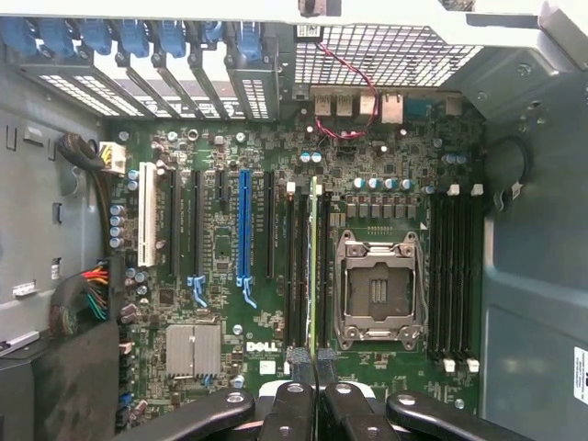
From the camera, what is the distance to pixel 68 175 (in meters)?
0.264

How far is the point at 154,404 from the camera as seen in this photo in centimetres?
31.5

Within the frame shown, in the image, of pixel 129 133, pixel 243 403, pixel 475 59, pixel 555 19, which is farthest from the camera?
pixel 129 133

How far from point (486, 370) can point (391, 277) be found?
116 mm

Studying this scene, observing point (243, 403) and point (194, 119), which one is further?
point (194, 119)

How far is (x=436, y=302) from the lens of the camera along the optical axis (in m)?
0.317

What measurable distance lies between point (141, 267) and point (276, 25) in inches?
8.81

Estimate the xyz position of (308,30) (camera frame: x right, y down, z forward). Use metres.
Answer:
(0.007, -0.095, 0.176)

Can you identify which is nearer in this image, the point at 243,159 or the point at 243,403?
the point at 243,403

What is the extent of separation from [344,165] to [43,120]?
0.225 meters

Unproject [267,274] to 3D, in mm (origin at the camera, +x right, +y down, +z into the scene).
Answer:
(-22, 43, 311)

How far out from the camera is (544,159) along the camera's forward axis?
9.76 inches

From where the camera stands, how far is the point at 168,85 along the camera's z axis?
0.774ft

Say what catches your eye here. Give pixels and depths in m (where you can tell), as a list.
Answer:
- processor socket [378,289]: 0.316 m
- ram [314,261]

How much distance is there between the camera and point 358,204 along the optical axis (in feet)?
1.039

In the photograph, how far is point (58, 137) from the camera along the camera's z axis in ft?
0.828

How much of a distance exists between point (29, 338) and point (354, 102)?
0.943 feet

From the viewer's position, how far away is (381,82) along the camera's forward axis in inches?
10.79
